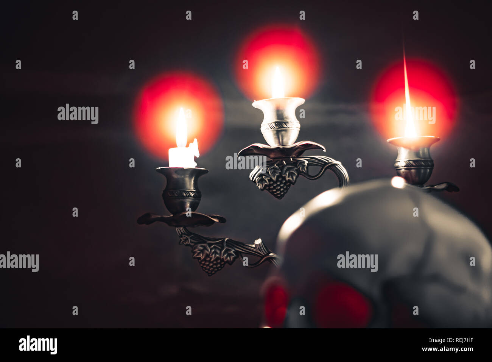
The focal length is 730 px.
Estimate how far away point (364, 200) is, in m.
0.569
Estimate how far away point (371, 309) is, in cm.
53.5
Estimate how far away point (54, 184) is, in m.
0.763
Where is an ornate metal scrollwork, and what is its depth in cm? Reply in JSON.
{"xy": [223, 251], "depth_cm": 57.1}
